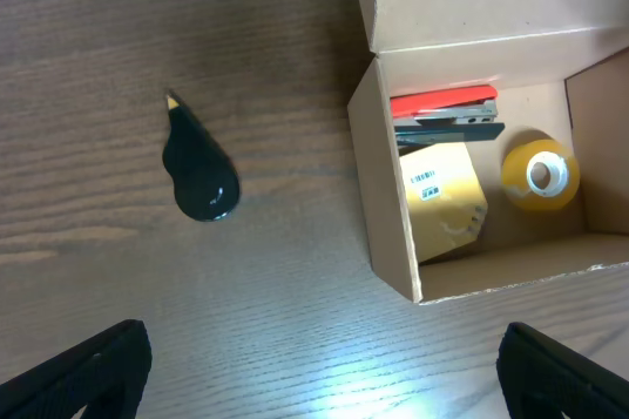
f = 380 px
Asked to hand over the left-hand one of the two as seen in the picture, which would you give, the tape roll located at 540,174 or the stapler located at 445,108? The stapler
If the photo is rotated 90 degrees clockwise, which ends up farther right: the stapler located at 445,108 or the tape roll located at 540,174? The stapler
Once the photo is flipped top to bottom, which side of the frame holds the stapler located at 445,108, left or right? Right
